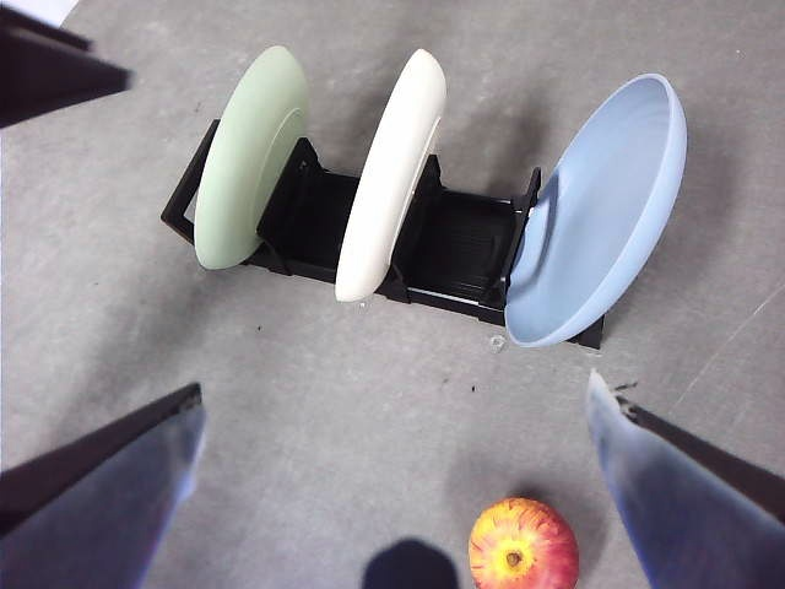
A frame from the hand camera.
Operator: In the tool frame, what's the up-or-down component of the offset to the apple at x=524, y=545 from the tool axis? Round it. Reply in plain English.
Robot: Approximately 20cm down.
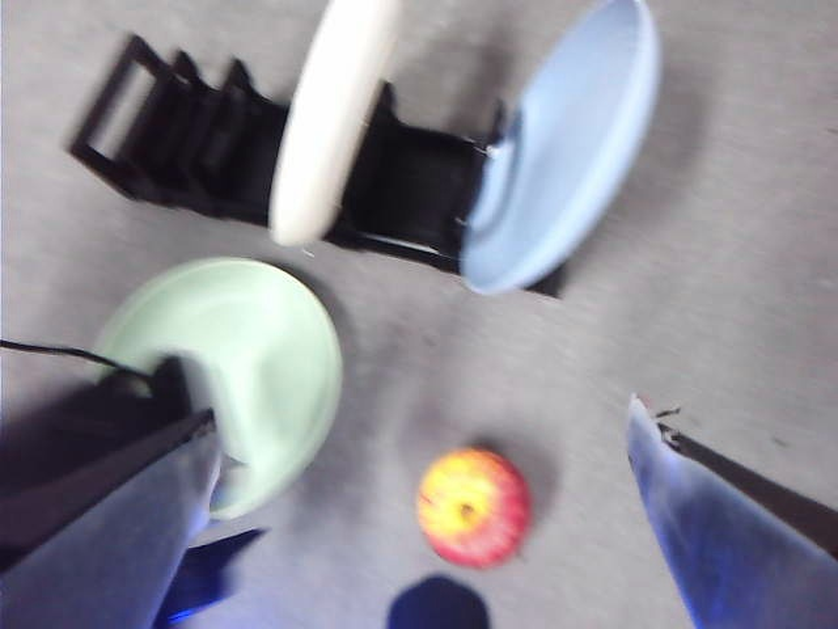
Operator: In the tool frame, what's the up-or-down component of the offset to the cream plate at x=329, y=119 from the tool axis? Round it. Reply in plain English.
Robot: Approximately 5cm up.
